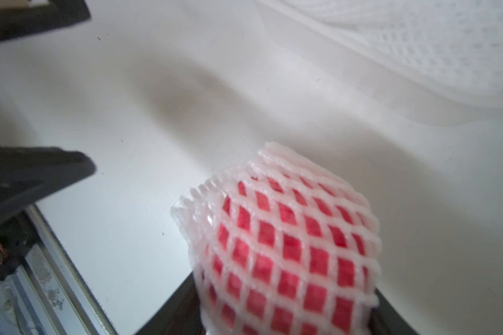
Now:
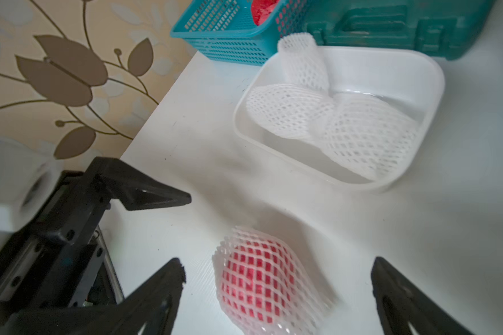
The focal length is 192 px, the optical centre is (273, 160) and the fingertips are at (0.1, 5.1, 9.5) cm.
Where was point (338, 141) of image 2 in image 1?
[442, 25]
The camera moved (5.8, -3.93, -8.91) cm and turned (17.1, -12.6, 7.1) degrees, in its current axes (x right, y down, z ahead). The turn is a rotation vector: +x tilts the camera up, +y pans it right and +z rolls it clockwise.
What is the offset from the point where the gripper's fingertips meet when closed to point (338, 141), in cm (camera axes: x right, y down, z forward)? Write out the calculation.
Match in image 1: (442, 25)
Lens distortion: small
With the camera's turn undone = (442, 25) rotated by (-17.1, 12.6, -7.1) degrees = (475, 57)
Parallax in x = 475 - 338 = 137 px
Pixels from centre = 475 - 273 = 202 px
Depth = (focal length * move right - pixels from centre * move ahead) / parallax = (192 * 5.8 - 202 * (-8.91)) / 137 = (1113.6 - (-1799.82)) / 137 = 2913.42 / 137 = 21.3 cm
Right of the camera = (x - centre x) * depth / focal length = (338 - 273) * 21.3 / 192 = 7.2 cm
Down from the camera = (y - centre y) * depth / focal length = (141 - 160) * 21.3 / 192 = -2.1 cm
Offset = (right, down, depth) - fingertips = (7.2, -2.1, 21.3) - (0.1, 5.1, 9.5) = (7.1, -7.2, 11.8) cm
If I closed now, would that point be between the fingertips? no
